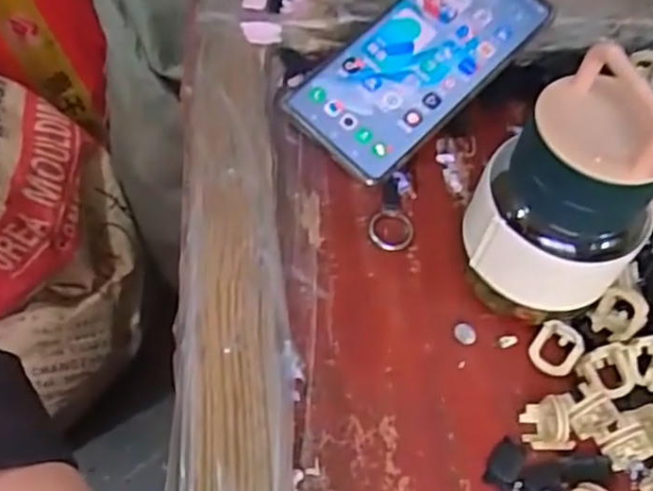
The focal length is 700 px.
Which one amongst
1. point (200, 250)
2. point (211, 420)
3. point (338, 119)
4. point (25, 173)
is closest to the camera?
point (211, 420)

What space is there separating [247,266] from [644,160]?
180 millimetres

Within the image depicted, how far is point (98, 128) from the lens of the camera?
3.204 ft

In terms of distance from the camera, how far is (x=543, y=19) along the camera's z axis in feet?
1.38

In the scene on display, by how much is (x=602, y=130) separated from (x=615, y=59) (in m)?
0.03

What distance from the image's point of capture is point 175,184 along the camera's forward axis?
0.77m

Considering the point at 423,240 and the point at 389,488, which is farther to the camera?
the point at 423,240

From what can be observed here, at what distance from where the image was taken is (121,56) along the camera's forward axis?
28.35 inches

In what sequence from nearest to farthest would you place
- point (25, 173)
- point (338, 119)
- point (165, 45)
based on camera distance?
1. point (338, 119)
2. point (165, 45)
3. point (25, 173)

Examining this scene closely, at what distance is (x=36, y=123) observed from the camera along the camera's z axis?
2.635ft

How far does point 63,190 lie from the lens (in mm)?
785

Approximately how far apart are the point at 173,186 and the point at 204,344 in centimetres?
48.3

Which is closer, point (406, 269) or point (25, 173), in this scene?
point (406, 269)

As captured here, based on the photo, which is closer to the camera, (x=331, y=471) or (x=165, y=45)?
(x=331, y=471)

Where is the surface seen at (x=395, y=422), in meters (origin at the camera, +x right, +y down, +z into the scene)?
(0.032, 0.081, 0.318)

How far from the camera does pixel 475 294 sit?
34.8cm

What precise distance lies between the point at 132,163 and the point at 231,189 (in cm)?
49.9

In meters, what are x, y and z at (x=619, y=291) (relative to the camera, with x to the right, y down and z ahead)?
(0.140, 0.022, 0.334)

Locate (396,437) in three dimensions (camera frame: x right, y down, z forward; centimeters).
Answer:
(3.2, 8.7, 31.5)

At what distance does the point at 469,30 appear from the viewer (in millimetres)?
411

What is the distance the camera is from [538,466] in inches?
12.25

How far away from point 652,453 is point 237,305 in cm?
20.0

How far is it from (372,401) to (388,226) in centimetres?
10.0
